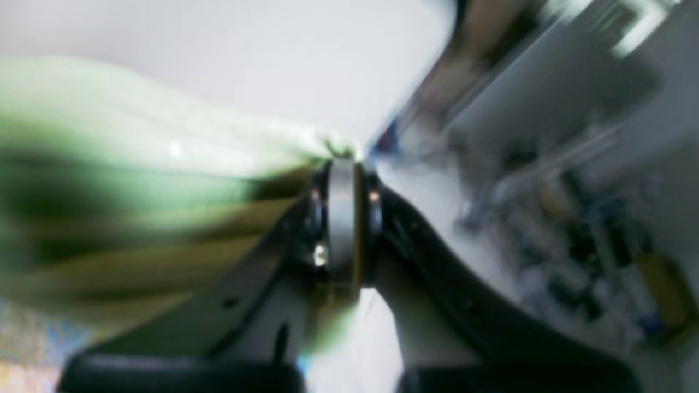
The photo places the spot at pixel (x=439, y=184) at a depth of 990 mm.
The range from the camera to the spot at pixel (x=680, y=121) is 1197 mm.
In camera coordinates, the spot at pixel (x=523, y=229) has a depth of 1026 mm.
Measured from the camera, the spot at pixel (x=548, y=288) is 864 mm away.
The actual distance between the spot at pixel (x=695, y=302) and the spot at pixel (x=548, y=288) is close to 789 mm.
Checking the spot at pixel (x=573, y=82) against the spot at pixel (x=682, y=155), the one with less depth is the spot at pixel (x=573, y=82).
